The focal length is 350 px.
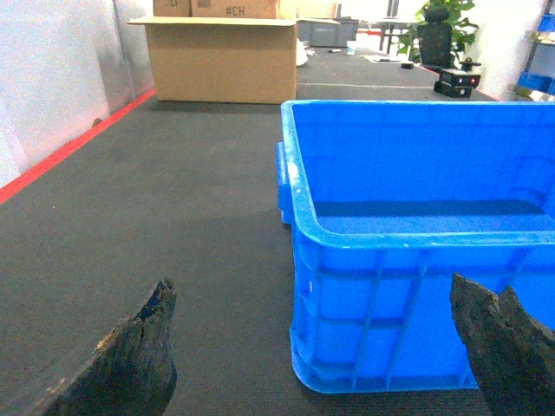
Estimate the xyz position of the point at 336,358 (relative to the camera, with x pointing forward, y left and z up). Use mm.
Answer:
(275, -40, -113)

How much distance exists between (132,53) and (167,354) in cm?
125.8

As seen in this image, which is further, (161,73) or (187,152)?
(161,73)

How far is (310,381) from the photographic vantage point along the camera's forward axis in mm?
290

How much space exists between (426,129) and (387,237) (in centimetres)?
33.7

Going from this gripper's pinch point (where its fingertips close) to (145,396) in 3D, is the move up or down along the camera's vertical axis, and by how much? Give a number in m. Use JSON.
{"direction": "down", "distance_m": 0.021}

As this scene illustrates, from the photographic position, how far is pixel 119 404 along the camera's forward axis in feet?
0.24

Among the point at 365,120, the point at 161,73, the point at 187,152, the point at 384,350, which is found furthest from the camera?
the point at 161,73

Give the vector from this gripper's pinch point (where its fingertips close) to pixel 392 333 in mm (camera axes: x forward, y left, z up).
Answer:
(158, -70, -65)

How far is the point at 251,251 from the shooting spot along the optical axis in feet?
1.52

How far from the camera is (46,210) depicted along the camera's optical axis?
556 mm

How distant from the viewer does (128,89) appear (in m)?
1.10

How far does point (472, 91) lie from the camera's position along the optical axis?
132.0 centimetres

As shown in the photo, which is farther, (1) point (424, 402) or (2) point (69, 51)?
(2) point (69, 51)

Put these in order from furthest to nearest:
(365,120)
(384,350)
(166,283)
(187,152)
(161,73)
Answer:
(161,73) → (187,152) → (365,120) → (384,350) → (166,283)

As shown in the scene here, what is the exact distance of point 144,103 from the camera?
43.98 inches

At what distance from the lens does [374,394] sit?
11.80 inches

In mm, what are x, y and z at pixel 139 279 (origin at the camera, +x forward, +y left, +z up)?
(417, 174, -77)

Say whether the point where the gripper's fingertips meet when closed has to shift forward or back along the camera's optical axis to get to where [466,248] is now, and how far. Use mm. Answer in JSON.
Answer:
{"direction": "forward", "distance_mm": 108}

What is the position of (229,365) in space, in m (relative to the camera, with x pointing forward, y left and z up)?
(0.321, 0.051, -0.138)

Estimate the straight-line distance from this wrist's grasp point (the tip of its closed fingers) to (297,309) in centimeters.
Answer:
19.4

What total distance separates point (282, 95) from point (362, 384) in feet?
3.13

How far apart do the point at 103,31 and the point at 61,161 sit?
0.45 meters

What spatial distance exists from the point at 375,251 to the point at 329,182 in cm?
32.6

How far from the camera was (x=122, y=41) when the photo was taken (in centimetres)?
105.4

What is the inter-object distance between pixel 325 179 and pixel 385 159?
0.301ft

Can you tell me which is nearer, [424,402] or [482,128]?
[424,402]
